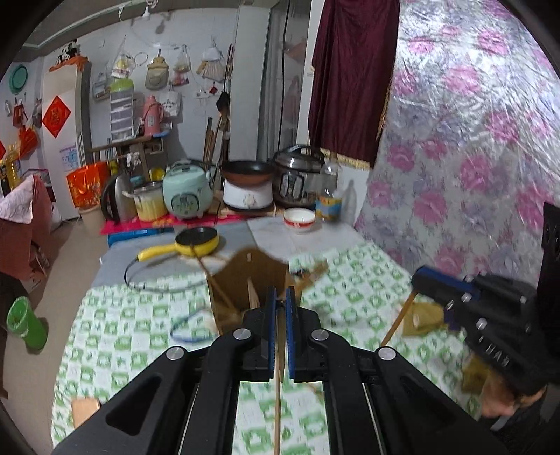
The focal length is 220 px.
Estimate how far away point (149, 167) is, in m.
1.74
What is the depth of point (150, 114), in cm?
140.1
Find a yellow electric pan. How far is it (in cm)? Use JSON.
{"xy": [203, 239], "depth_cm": 66.7}
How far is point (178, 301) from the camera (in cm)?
46.6
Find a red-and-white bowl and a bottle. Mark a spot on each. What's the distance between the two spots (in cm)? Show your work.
Red-and-white bowl: pixel (300, 220), depth ≈ 79.2 cm
Bottle: pixel (329, 200), depth ≈ 82.4 cm
Gap in the image plane ≈ 14.6 cm
Depth gap = 82.4 - 79.2 = 3.2 cm
Distance = √(gap in the image plane² + depth gap²) = √(14.6² + 3.2²) = 14.9 cm
